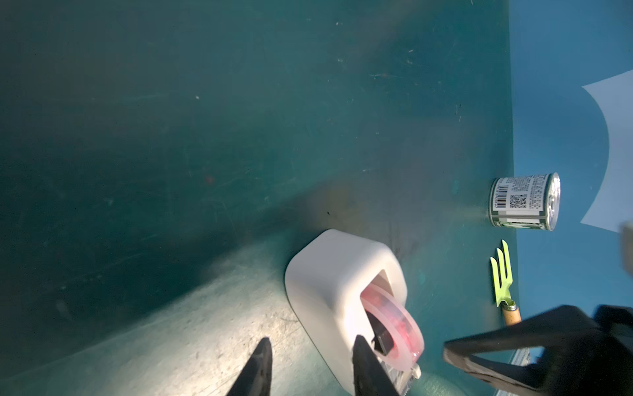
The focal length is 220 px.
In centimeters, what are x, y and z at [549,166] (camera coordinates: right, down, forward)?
(39.5, -5.8, 37.0)

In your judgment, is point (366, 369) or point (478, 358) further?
point (478, 358)

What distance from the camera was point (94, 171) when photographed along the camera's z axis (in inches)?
3.50

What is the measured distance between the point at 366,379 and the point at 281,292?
0.08 m

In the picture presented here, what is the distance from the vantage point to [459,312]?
0.29 meters

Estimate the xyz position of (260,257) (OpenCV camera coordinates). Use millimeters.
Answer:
(-32, 31, 131)

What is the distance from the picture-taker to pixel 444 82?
238 millimetres

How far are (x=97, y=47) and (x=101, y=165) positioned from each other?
4.3 centimetres

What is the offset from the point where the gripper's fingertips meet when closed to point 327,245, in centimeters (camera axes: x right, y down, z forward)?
(0.8, -2.6, 4.2)

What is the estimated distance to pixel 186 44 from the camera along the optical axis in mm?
104

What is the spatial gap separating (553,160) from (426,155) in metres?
0.32

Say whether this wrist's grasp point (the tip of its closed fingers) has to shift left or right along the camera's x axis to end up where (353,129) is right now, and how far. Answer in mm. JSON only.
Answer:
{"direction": "right", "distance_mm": 29}

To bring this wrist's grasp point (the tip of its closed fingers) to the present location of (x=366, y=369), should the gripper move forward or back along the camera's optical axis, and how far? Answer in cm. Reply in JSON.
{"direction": "back", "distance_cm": 2.4}

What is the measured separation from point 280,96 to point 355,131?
0.06 m

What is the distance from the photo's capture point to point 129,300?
0.10 metres

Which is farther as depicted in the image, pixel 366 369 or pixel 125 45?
pixel 125 45

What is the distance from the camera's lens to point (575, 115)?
0.34m

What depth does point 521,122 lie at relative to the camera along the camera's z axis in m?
0.37

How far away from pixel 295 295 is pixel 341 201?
6.9 centimetres

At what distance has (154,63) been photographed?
0.10 meters

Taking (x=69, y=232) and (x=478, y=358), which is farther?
(x=478, y=358)

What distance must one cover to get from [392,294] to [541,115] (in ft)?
1.44

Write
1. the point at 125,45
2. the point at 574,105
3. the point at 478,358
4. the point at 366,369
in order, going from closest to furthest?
the point at 366,369 → the point at 125,45 → the point at 478,358 → the point at 574,105

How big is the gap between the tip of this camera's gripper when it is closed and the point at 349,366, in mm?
52

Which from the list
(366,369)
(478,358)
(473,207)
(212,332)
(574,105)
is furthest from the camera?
(574,105)

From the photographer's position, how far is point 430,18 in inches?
8.48

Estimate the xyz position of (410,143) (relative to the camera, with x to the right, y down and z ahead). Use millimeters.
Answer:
(91, -52, 209)
